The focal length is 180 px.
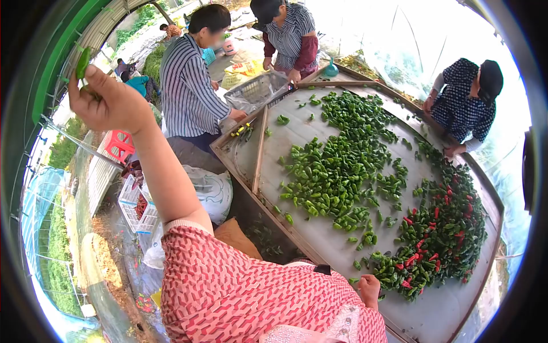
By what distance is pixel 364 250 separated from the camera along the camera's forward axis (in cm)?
59.0

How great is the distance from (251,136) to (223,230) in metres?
0.761

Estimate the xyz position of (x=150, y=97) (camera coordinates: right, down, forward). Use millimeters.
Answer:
(-1997, -1224, 2258)

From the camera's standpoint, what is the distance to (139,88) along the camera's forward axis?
201.2 cm

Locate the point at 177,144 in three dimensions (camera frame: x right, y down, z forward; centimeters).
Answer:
(-116.6, -32.1, 199.1)

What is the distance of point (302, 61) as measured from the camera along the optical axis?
1015 millimetres

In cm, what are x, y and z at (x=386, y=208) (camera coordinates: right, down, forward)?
(53.1, 17.4, 65.0)

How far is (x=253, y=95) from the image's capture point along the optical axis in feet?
4.505

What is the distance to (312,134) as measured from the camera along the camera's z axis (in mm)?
922

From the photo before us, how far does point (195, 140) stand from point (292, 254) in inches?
45.32

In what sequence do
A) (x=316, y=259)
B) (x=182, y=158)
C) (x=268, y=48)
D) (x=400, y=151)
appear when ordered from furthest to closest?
(x=182, y=158) → (x=268, y=48) → (x=400, y=151) → (x=316, y=259)

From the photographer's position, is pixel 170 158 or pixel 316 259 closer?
pixel 170 158

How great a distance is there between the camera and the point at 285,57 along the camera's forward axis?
3.765 feet

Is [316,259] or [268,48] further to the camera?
[268,48]

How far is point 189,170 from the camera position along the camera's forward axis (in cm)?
125.6

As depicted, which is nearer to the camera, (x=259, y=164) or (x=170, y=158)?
(x=170, y=158)

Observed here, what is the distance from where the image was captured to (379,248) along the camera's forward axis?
57.9 cm

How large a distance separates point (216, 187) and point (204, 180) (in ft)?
0.349

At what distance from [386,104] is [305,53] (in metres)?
0.638

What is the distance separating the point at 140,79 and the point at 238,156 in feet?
8.176

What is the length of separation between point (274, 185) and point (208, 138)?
621 mm

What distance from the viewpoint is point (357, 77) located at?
112.0 centimetres

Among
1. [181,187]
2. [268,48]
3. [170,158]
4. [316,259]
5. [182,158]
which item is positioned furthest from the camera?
[182,158]
